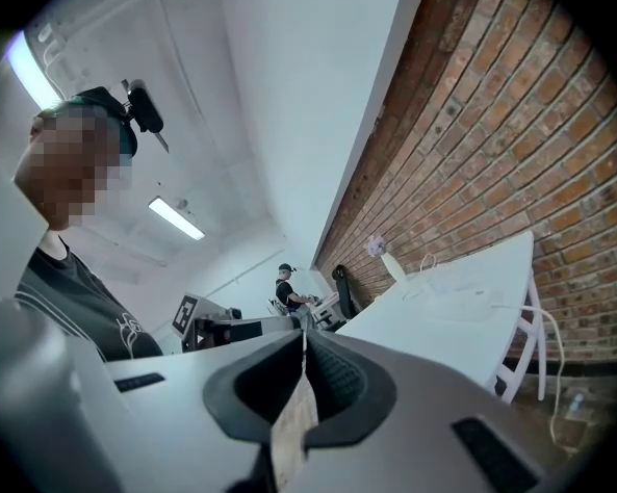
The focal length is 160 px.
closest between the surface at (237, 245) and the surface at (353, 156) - The surface at (353, 156)
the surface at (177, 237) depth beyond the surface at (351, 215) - 1.5 m
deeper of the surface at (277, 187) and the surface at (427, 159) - The surface at (277, 187)
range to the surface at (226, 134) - 1.7 m
